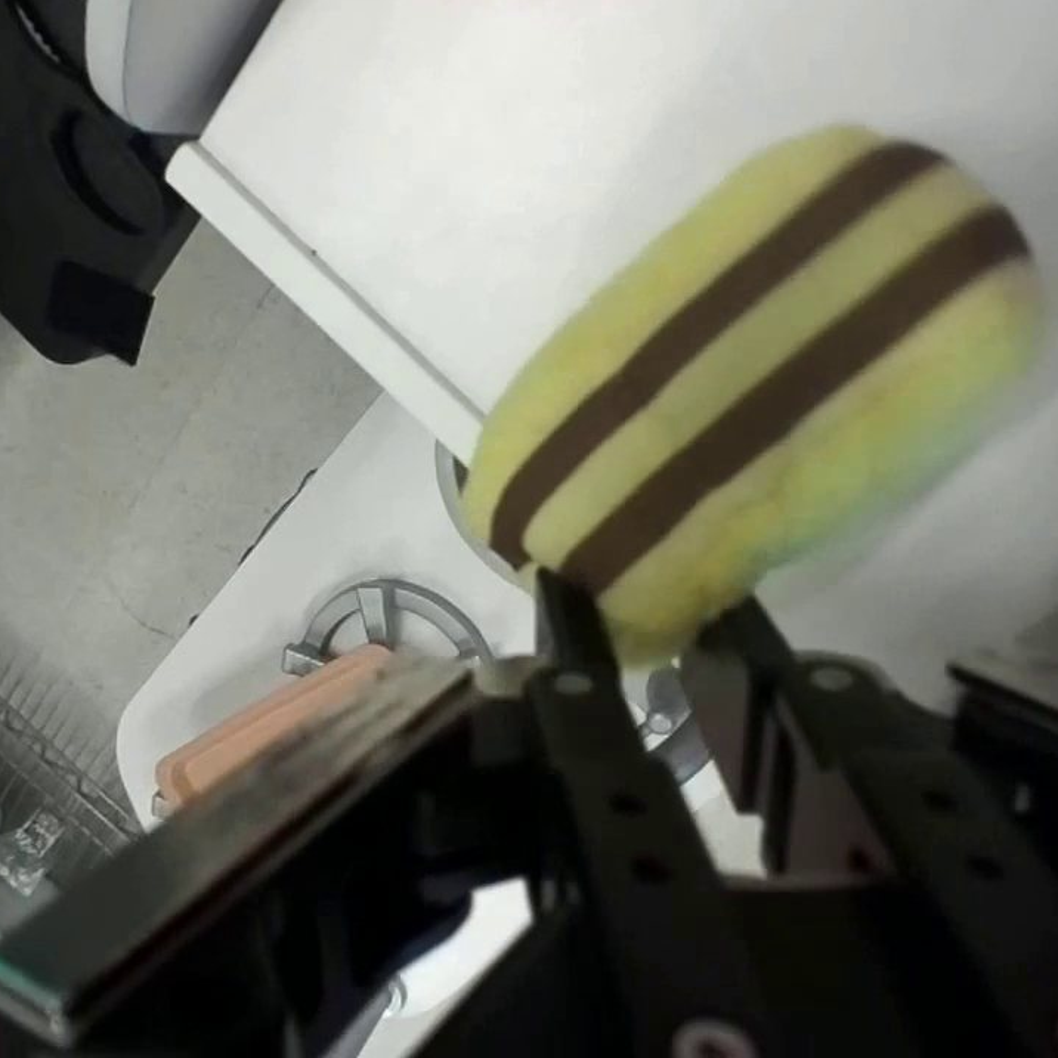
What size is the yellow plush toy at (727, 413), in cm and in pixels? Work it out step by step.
Real span ≈ 7.0 cm
Edge pixels: (549, 566), (987, 194)
Apparent span = sqrt((987 - 549)^2 + (566 - 194)^2) = 575 px
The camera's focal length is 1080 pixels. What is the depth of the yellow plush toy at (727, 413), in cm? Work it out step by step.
Depth = focal length * real span / apparent span = 1080 * 7.0 / 575 = 13.1 cm
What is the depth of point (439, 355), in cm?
20.2
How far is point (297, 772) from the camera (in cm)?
10.7
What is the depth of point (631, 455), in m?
0.140
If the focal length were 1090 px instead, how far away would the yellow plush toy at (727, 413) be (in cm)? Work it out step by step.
Depth = focal length * real span / apparent span = 1090 * 7.0 / 575 = 13.3 cm
